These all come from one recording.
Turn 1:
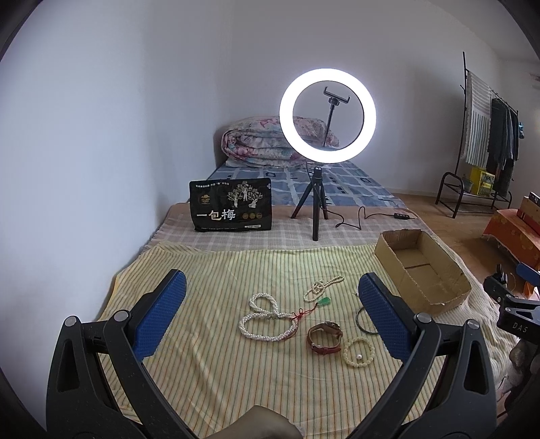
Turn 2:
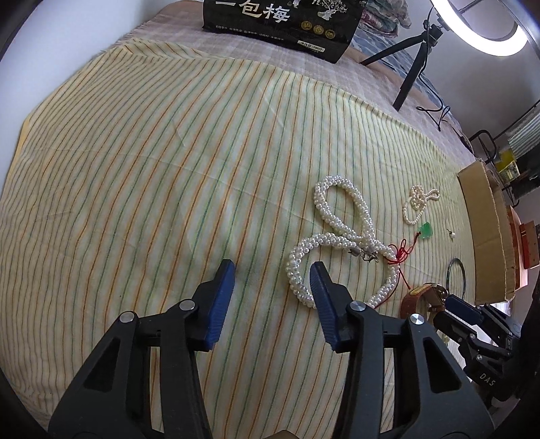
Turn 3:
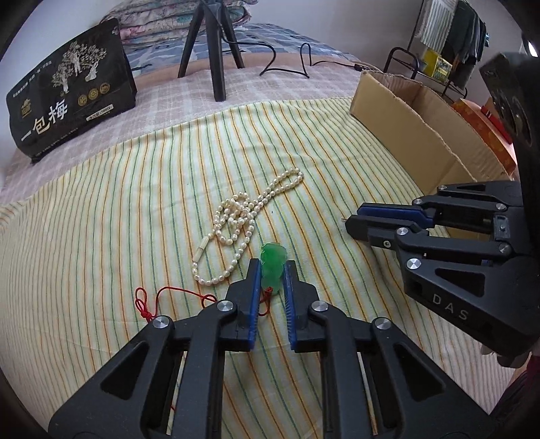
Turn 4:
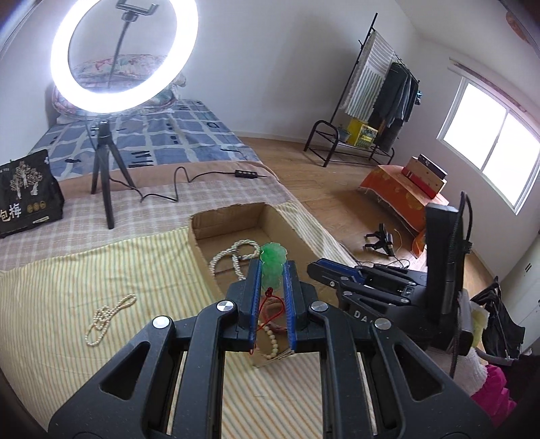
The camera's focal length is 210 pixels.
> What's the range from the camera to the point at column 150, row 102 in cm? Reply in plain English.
The camera sees the point at column 150, row 102 at a depth of 82.8 centimeters.
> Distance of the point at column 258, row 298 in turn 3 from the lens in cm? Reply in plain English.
Measured from the camera, the point at column 258, row 298 in turn 3 is 8.3 centimeters away.
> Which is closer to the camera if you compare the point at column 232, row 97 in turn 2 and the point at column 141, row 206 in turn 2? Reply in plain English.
Looking at the point at column 232, row 97 in turn 2 and the point at column 141, row 206 in turn 2, what sits nearer the lens is the point at column 141, row 206 in turn 2.
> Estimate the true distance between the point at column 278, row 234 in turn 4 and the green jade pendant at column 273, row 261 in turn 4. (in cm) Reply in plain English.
Straight-line distance, the point at column 278, row 234 in turn 4 to the green jade pendant at column 273, row 261 in turn 4: 28.7 centimeters.
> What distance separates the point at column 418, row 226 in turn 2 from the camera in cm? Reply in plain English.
The distance between the camera and the point at column 418, row 226 in turn 2 comes out to 18.7 centimeters.
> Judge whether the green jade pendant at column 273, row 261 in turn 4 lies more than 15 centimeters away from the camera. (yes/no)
No
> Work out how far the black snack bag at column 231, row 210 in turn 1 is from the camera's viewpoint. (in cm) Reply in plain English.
Along the camera's viewing axis, the black snack bag at column 231, row 210 in turn 1 is 58.7 centimeters out.
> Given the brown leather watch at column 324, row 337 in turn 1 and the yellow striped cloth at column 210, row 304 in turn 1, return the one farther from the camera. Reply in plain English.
Of the brown leather watch at column 324, row 337 in turn 1 and the yellow striped cloth at column 210, row 304 in turn 1, the one with the larger depth is the yellow striped cloth.
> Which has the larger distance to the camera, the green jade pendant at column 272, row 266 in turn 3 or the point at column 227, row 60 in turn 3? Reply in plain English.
Between the point at column 227, row 60 in turn 3 and the green jade pendant at column 272, row 266 in turn 3, the one that lies farther from the camera is the point at column 227, row 60 in turn 3.
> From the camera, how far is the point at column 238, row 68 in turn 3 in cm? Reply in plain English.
Measured from the camera, the point at column 238, row 68 in turn 3 is 31.0 centimeters away.
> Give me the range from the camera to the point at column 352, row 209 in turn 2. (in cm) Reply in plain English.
Relative to the camera, the point at column 352, row 209 in turn 2 sits at a depth of 16.5 centimeters.
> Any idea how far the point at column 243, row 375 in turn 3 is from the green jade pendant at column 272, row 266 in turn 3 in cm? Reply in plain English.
The point at column 243, row 375 in turn 3 and the green jade pendant at column 272, row 266 in turn 3 sit about 6.7 centimeters from each other.
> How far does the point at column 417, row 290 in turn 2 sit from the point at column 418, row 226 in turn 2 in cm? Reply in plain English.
distance from the point at column 418, row 226 in turn 2 to the point at column 417, row 290 in turn 2 is roughly 7.7 centimeters
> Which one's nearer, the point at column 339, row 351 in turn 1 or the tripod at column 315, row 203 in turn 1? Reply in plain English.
Of the point at column 339, row 351 in turn 1 and the tripod at column 315, row 203 in turn 1, the shallower in depth is the point at column 339, row 351 in turn 1.
